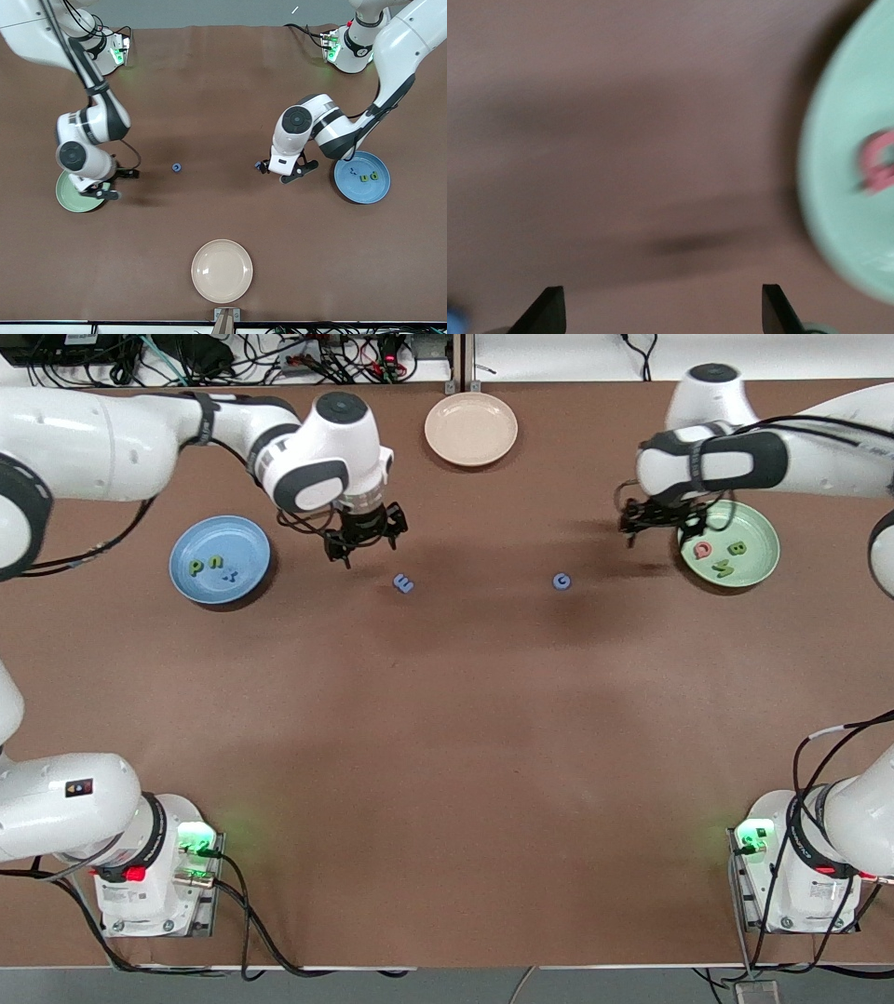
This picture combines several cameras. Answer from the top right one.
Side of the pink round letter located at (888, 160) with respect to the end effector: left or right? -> right
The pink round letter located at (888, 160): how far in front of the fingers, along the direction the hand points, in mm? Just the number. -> 29
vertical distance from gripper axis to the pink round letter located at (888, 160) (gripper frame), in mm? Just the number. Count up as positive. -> 62
